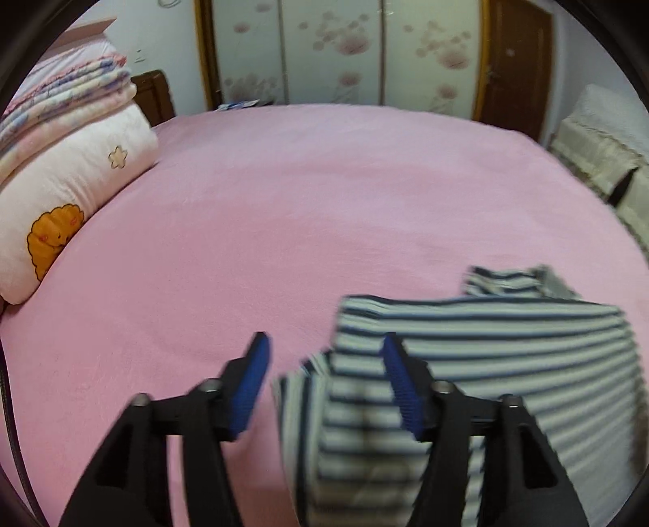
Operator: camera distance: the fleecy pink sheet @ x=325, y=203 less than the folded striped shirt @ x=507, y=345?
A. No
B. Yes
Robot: A.
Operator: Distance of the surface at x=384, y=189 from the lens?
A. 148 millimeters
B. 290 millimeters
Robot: B.
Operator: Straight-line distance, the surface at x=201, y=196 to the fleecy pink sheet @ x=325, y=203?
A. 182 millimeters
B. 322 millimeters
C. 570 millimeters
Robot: A.
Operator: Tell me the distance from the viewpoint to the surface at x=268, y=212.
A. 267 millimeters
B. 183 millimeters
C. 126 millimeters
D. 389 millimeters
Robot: A.
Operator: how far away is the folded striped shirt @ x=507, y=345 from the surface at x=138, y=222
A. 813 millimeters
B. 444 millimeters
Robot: B.
